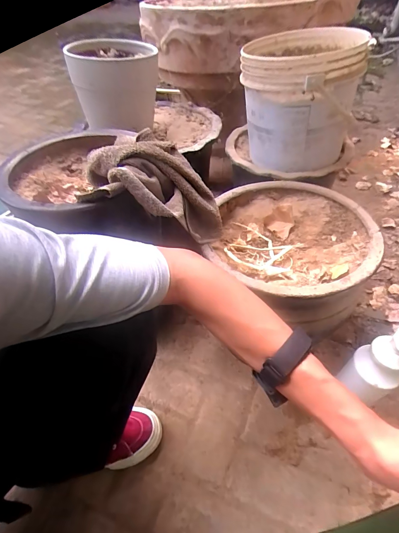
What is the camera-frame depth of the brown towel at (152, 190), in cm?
51.3
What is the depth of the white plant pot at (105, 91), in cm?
69.6
